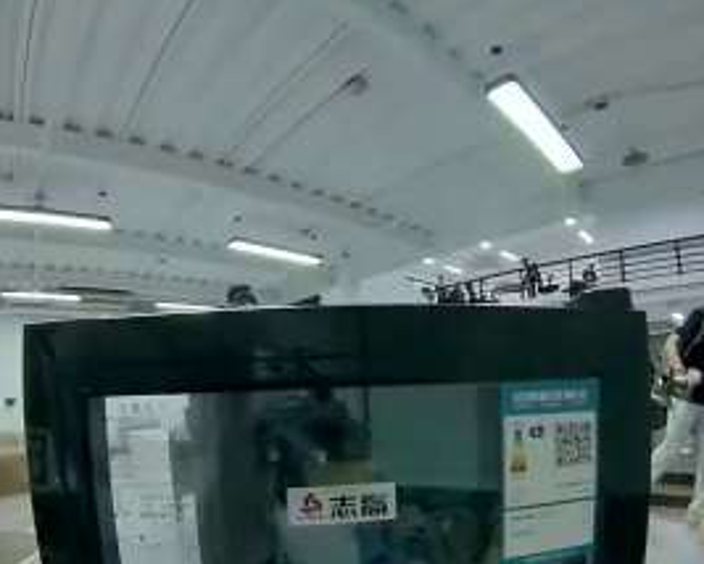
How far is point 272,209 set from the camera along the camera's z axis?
421.4cm

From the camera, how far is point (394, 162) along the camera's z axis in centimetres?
343.3

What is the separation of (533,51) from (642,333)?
2.56 metres

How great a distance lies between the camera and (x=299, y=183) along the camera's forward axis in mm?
3743

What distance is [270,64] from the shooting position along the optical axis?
7.658 feet

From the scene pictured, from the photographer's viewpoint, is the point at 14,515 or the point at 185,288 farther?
the point at 185,288

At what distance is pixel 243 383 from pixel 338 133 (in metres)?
3.08

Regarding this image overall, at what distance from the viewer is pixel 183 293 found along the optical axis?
5.43 meters

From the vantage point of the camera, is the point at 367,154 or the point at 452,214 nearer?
the point at 367,154

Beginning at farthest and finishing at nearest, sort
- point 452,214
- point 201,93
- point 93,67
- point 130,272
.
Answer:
point 130,272, point 452,214, point 201,93, point 93,67

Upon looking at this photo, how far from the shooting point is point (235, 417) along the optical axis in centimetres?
20.1

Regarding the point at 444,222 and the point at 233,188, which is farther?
the point at 444,222

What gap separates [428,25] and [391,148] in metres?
1.22

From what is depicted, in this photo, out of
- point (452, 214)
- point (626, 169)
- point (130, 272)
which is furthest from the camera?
point (130, 272)

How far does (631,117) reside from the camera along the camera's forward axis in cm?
257.8

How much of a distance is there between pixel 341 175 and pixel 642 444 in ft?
11.82

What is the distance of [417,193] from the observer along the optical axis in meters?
3.97

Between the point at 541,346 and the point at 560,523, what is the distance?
0.11 m

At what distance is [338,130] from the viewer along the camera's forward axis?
302.0 cm

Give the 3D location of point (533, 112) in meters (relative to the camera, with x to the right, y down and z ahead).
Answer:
(1.022, -1.026, 2.203)

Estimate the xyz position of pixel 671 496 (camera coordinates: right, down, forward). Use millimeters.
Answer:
(2433, 1480, 2168)

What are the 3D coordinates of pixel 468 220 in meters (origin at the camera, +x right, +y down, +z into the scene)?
(1.306, -0.735, 4.532)

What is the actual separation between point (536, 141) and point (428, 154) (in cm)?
101.9
